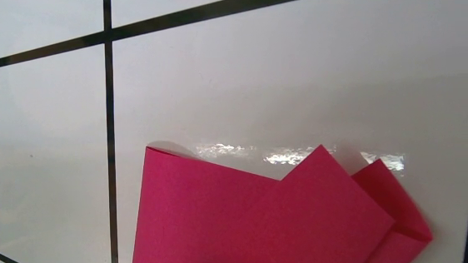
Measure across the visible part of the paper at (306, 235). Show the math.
True size ≈ 7.6 cm
Edge pixels: (139, 218), (420, 248)
Apparent size = √((420 − 139)² + (248 − 218)²) = 283 px
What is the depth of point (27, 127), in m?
0.144
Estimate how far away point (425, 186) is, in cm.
6.2
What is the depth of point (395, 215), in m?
0.063
